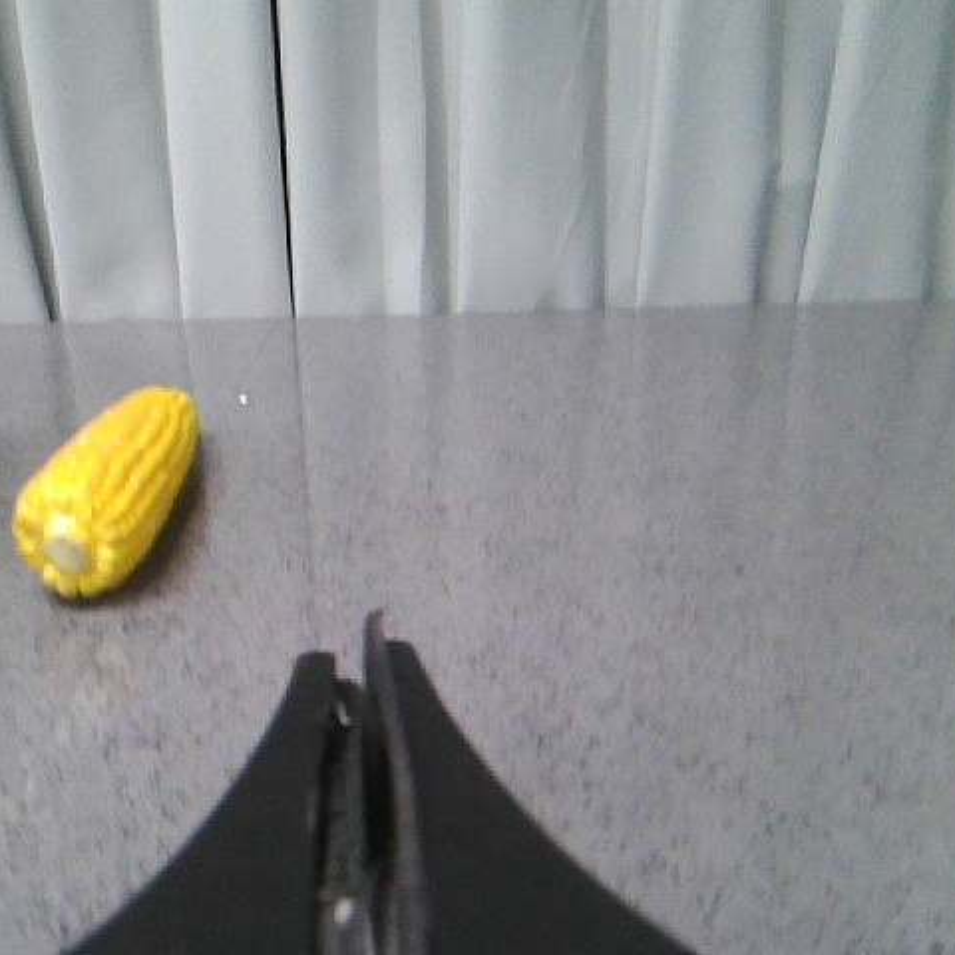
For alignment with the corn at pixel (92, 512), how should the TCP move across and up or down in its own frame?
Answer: 97 mm left; 77 mm down
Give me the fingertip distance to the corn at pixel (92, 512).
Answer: 267 mm
